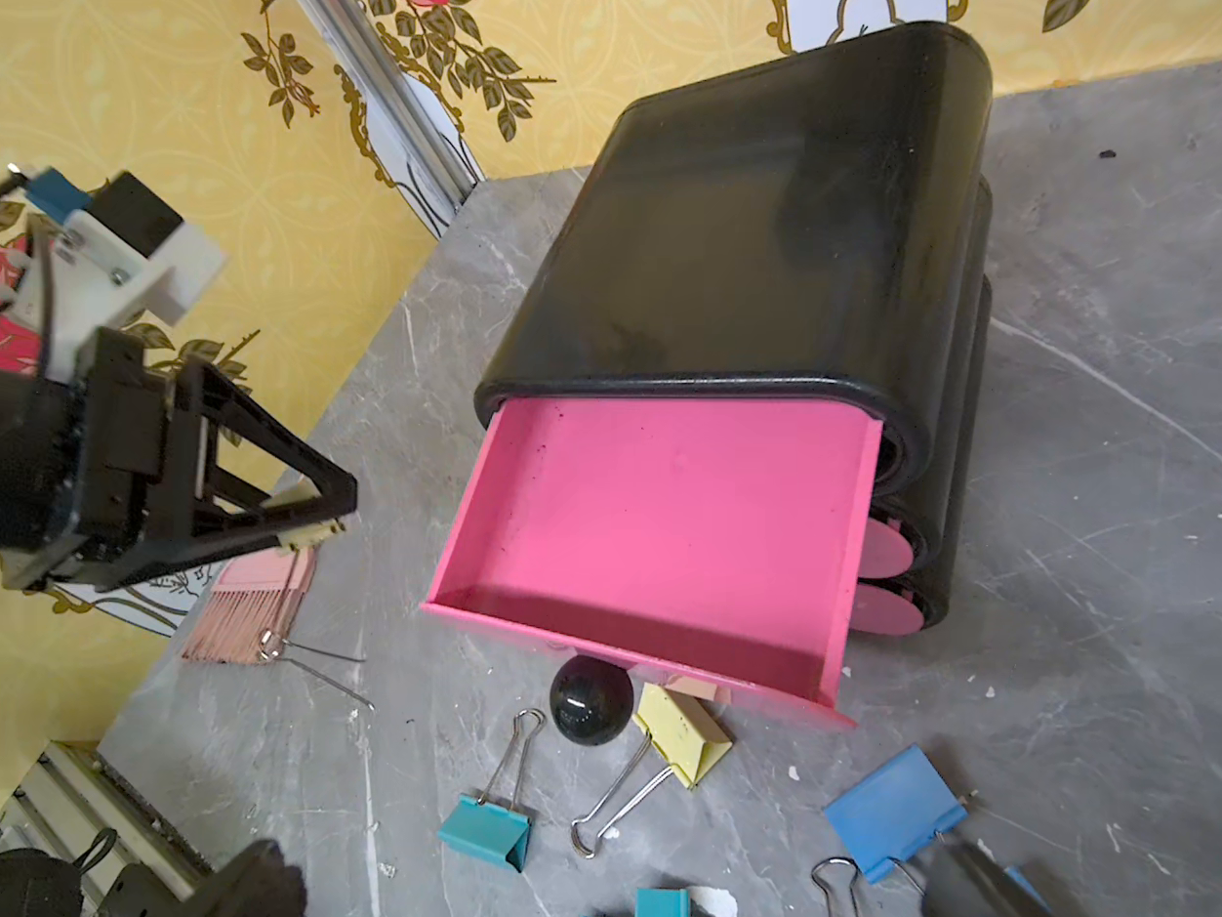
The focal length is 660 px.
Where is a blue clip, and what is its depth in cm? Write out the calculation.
Location: (901, 809)
Opposite edges: (846, 849), (941, 779)
Size in the image = √((941 - 846)² + (849 - 779)²) = 118 px
True size ≈ 5.0 cm
Depth = focal length × true size / size in the image = 660 × 5.0 / 118 = 28.0 cm
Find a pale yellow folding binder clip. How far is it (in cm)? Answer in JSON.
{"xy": [679, 728], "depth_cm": 34.2}
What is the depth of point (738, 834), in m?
0.323
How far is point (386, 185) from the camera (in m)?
0.818
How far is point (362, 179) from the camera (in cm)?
79.2
